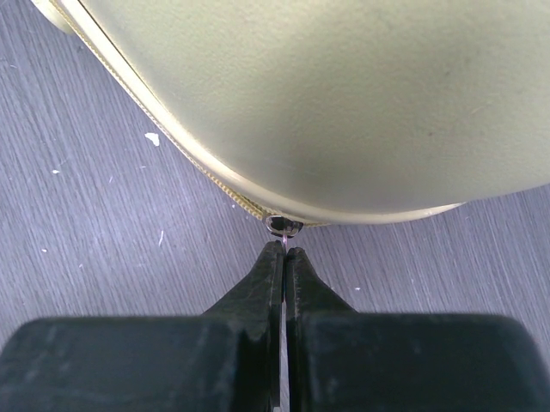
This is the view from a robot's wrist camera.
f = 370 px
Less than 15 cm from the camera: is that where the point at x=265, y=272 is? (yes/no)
yes
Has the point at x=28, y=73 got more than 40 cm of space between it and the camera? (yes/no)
no
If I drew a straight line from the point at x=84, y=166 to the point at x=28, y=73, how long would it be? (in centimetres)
about 6.7 cm
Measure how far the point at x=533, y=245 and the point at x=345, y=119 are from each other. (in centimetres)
about 27.9 cm
